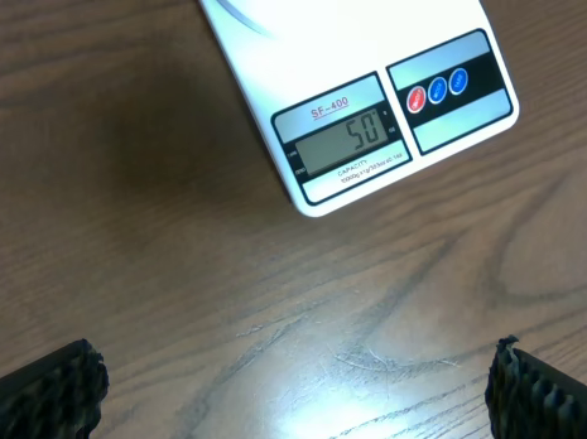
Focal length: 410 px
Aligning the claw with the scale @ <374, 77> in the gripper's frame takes 2 inches to the right and 2 inches up.
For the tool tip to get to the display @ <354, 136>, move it 1 inch to the right, 1 inch up and 6 inches forward.
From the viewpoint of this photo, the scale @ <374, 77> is 9 inches away.
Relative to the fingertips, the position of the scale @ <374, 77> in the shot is higher.
